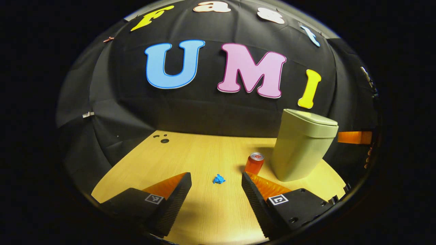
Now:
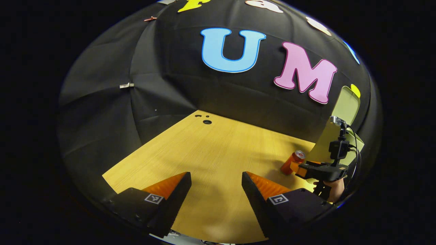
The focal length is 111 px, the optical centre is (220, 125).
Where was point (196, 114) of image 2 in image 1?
[154, 134]
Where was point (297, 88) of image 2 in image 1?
[243, 89]
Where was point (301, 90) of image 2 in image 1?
[248, 90]
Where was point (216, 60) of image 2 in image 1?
[159, 77]
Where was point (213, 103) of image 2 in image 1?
[166, 121]
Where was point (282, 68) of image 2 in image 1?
[224, 73]
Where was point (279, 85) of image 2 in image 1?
[223, 90]
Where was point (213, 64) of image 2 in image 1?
[157, 82]
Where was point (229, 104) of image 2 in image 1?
[180, 119]
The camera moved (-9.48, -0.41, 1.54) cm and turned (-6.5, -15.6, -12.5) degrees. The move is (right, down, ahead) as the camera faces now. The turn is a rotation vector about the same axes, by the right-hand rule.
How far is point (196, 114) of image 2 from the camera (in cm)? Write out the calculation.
In image 1: (154, 134)
Lens distortion: too large to triangulate
Depth by eye ≈ 75.1 cm
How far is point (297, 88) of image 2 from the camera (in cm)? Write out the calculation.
In image 1: (243, 89)
Lens distortion: too large to triangulate
Depth by eye ≈ 44.0 cm
